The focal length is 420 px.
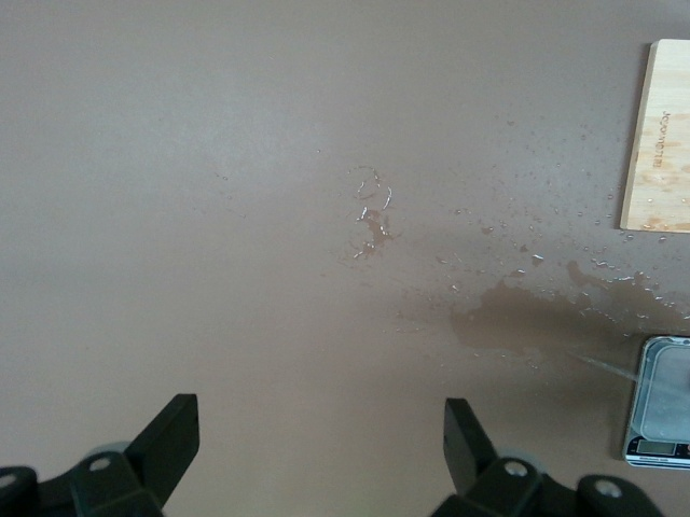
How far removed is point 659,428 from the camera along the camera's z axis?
58.3 cm

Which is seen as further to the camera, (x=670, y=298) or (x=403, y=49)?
(x=670, y=298)

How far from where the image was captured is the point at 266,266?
0.593 metres

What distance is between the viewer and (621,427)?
62.5 centimetres

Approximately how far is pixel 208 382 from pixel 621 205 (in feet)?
2.107

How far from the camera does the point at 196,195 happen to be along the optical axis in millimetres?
577

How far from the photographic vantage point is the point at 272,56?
1.779 feet

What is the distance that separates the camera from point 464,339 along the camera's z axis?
1.990 ft

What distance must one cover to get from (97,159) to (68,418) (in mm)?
400

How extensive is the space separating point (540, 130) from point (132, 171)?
557 millimetres

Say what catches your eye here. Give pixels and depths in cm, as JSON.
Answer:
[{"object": "wooden cutting board", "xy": [660, 141], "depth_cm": 53.9}, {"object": "scale", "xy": [660, 409], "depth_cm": 57.8}]

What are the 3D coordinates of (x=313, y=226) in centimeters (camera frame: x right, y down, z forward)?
(-4.9, -5.1, 58.2)

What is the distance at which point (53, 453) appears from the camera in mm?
654

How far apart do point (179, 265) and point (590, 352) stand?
0.608m

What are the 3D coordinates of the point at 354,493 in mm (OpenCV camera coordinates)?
(9, 365, 656)

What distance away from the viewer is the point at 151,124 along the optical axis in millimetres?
561

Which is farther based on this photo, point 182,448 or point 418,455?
point 418,455

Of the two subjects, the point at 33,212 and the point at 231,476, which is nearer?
the point at 33,212
